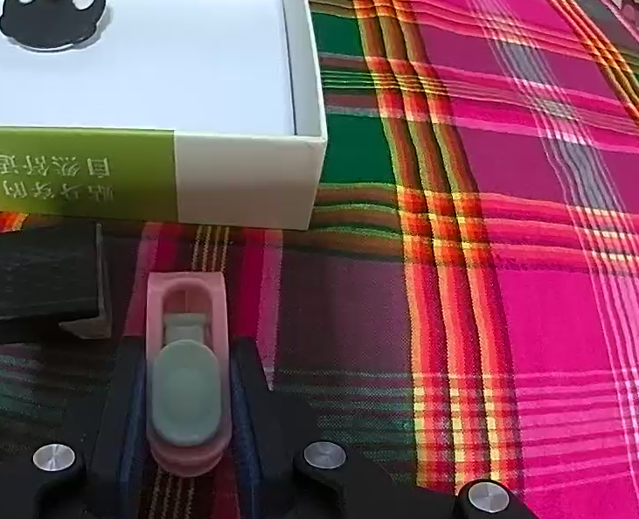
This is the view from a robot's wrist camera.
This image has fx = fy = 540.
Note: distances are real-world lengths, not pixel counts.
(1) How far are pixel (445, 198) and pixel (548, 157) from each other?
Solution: 59mm.
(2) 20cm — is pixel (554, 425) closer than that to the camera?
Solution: Yes.
